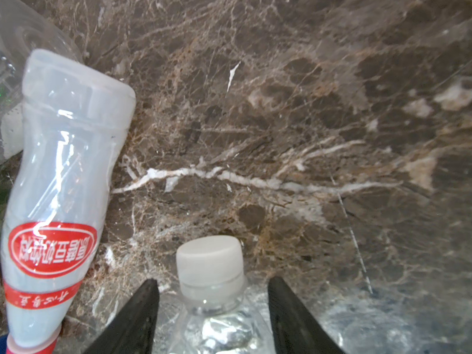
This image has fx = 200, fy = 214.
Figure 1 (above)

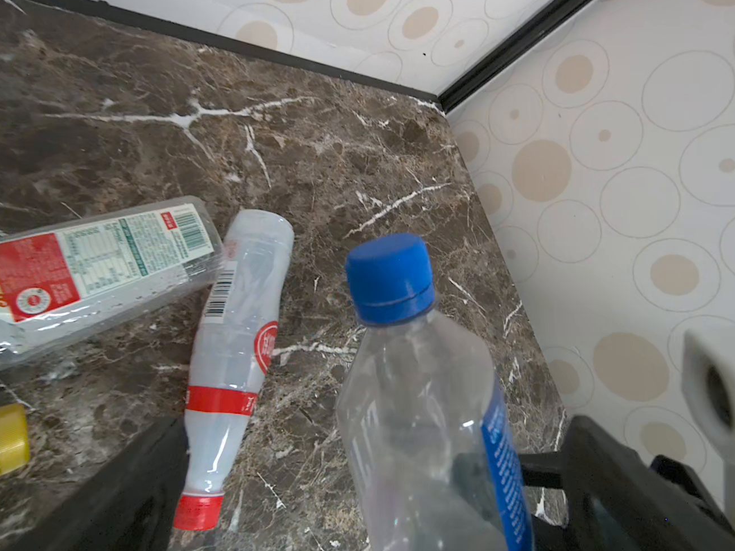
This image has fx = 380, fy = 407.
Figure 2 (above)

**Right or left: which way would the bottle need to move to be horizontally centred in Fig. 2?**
right

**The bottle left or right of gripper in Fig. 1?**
left

